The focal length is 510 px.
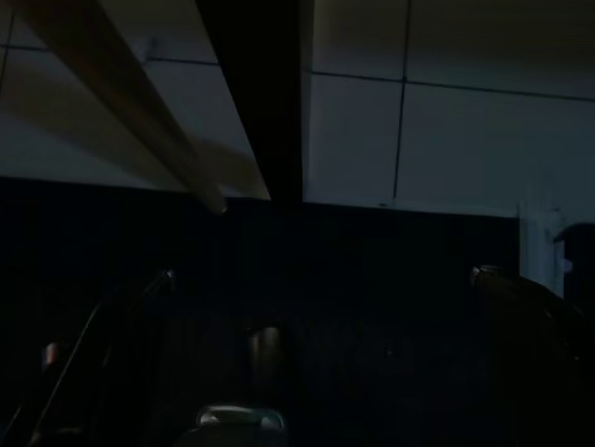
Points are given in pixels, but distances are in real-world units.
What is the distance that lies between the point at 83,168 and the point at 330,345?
0.438m

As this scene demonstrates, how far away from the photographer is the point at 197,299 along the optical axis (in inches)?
27.41

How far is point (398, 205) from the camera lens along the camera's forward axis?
0.716 meters

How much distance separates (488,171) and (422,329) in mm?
242

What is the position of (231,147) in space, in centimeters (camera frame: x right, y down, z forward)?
(-9.6, -11.0, 72.8)

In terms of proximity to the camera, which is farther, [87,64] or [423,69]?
[423,69]

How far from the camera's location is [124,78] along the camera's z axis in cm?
39.5

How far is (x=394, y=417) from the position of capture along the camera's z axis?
0.674 metres

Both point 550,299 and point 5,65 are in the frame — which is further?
point 5,65

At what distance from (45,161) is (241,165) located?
294mm

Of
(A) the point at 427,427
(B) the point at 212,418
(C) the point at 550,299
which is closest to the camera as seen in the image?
(C) the point at 550,299

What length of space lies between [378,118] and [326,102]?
79 millimetres

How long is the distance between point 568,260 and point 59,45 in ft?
2.188

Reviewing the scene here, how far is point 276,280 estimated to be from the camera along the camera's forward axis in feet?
2.291

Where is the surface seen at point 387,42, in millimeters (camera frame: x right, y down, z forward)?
(134, -272, 755)

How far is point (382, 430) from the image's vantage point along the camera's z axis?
67.1 cm

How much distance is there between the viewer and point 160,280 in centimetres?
10.1

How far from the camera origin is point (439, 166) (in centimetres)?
72.4

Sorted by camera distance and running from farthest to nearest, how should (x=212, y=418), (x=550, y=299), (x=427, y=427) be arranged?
1. (x=427, y=427)
2. (x=212, y=418)
3. (x=550, y=299)

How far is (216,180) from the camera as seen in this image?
0.720m

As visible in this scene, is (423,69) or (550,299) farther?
(423,69)

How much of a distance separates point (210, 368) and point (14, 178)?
1.325 ft

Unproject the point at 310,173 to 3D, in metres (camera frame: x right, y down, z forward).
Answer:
(0.018, -0.071, 0.724)
